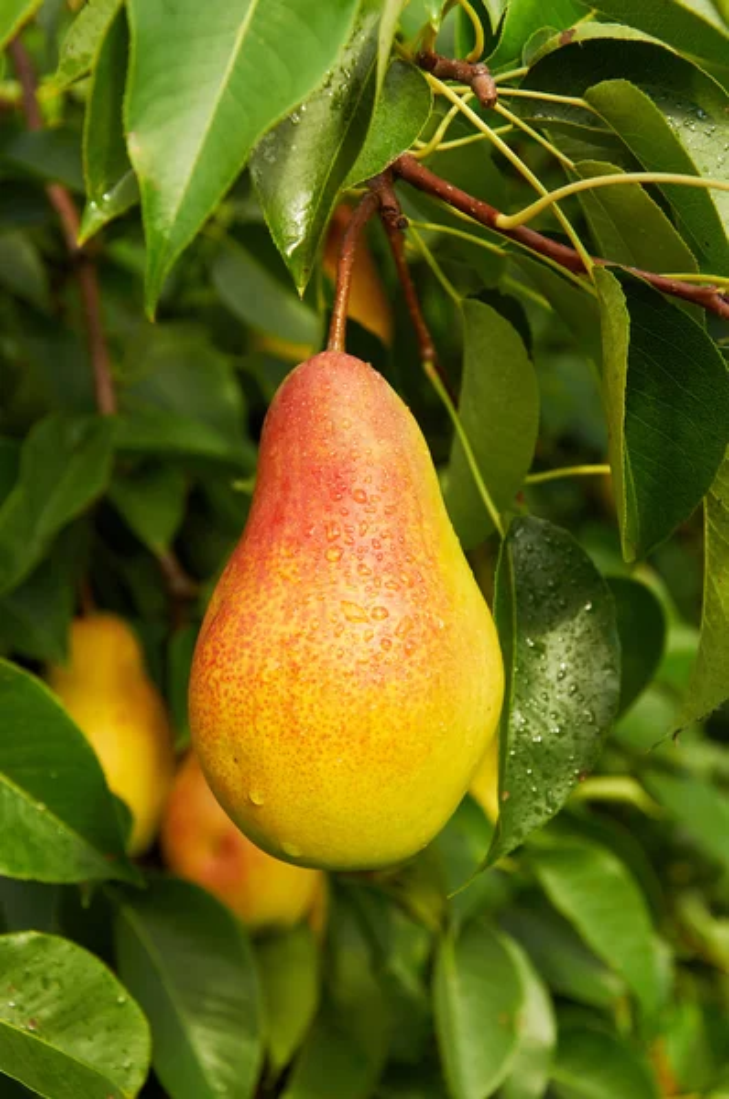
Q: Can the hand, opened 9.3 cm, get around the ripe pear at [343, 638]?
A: yes
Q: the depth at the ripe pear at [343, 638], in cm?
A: 35.3
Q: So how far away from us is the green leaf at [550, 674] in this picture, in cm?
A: 39.6
